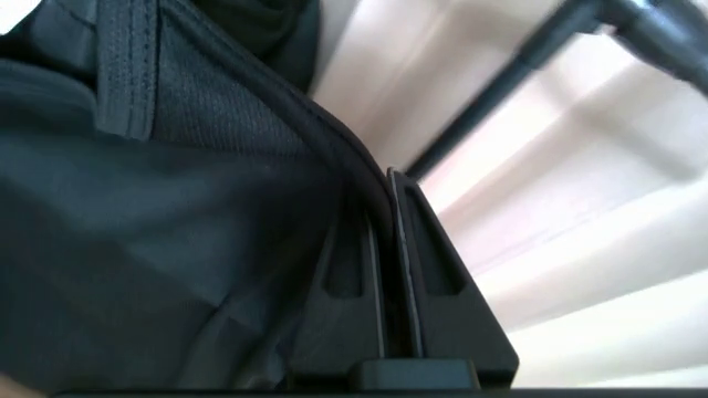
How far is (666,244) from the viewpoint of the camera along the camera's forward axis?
0.49 m

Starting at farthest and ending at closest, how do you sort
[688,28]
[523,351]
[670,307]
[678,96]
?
1. [523,351]
2. [670,307]
3. [678,96]
4. [688,28]

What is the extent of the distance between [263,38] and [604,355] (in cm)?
79.9

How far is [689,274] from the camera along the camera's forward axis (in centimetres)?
49.5

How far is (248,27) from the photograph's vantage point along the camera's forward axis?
48.3 cm

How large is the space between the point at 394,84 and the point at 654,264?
45.6cm

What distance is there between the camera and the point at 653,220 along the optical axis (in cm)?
47.5

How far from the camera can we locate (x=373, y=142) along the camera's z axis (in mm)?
611

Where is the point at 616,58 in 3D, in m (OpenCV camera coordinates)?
(0.291, -0.154, 0.389)

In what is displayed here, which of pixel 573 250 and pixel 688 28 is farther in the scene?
pixel 573 250

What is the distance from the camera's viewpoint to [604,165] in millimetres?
466

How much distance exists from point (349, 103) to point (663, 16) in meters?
0.43

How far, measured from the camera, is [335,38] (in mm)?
513

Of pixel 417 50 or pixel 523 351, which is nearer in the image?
pixel 417 50

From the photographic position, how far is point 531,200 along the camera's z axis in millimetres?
553

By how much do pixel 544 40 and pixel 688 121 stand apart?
0.31 meters

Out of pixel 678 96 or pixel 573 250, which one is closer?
pixel 678 96

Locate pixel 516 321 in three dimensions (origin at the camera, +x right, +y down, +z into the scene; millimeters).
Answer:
(326, 246, 708)

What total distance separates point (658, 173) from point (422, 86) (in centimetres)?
31.7

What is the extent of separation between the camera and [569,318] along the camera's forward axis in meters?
0.64

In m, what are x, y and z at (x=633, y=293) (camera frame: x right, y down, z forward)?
(0.437, 0.149, 0.549)

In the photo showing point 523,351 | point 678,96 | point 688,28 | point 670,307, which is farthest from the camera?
point 523,351

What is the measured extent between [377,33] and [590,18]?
1.039 ft
